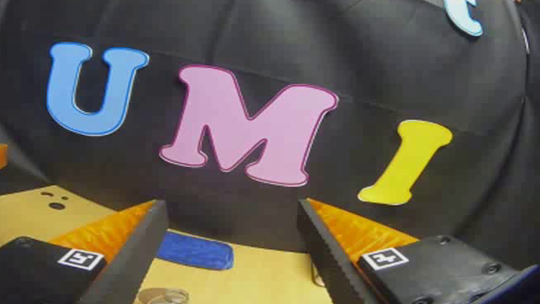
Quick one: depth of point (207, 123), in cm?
Roughly 55.2 centimeters from the viewpoint.
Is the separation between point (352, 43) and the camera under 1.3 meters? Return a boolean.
true
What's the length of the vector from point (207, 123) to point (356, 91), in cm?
Estimated: 36.2 centimeters.
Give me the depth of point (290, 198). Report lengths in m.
It's 0.640 meters away.
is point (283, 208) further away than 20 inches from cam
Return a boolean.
true
